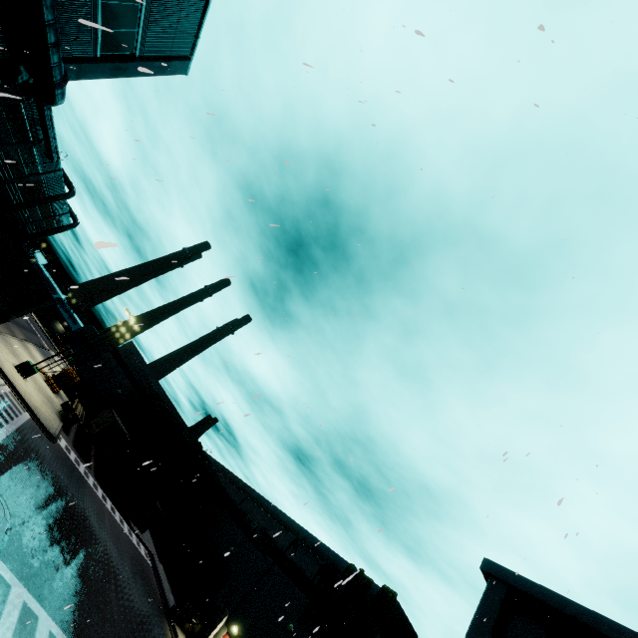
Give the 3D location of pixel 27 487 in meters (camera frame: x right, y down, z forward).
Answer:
(-14.35, 8.31, 15.70)

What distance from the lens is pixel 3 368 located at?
24188mm

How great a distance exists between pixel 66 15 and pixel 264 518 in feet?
124

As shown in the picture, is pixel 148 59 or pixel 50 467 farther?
pixel 50 467

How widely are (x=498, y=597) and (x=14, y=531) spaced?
23449 mm

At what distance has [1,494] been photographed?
1304cm

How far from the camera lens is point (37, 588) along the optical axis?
11.3 m

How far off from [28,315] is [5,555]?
284ft

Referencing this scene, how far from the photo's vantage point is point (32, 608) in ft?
34.0

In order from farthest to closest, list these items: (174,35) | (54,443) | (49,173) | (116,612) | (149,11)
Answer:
(49,173)
(54,443)
(116,612)
(174,35)
(149,11)

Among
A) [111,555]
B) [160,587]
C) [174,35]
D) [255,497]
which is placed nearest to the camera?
[174,35]

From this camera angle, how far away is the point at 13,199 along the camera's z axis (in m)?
47.7

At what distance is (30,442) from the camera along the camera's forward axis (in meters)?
20.3

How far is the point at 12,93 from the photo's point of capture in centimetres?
3161

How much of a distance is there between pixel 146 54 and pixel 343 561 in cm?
3279

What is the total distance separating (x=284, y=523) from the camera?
99.2 ft

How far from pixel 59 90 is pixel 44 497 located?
63.3 ft

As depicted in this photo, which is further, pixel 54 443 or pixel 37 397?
pixel 37 397

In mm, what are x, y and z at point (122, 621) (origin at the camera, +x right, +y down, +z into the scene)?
(-9894, 15205, 16031)

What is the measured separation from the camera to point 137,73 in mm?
14477

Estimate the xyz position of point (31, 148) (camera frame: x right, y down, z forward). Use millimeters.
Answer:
(-35809, -21287, 39719)

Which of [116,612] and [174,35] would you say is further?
[116,612]

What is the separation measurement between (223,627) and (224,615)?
2.29 ft
